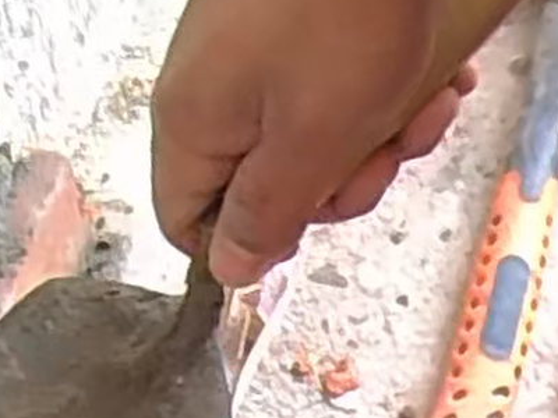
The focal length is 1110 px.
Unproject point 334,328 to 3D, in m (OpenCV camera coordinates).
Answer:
(0.024, 0.051, 0.468)

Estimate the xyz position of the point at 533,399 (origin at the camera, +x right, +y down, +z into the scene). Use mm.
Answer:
(106, 79, 452)

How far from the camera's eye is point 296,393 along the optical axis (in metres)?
0.451

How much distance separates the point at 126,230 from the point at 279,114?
0.798 feet

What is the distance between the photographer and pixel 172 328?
35.1cm

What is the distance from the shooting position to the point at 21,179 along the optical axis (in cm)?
43.1

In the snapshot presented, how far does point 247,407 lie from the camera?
0.446 meters

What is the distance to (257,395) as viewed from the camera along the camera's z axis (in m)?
0.449

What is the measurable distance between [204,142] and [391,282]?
20.2 cm

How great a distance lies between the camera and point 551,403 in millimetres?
451

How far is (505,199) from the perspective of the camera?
0.478 metres

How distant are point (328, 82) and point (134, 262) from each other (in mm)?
242

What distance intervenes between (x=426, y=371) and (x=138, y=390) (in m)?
0.151

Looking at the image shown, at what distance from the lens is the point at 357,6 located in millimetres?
265

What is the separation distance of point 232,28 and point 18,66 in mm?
194

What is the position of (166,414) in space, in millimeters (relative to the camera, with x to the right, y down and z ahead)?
(-36, 66, 350)

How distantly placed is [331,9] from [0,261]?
20.2cm

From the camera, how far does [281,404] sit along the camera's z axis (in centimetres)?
44.8

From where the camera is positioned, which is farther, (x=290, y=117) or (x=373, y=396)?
(x=373, y=396)
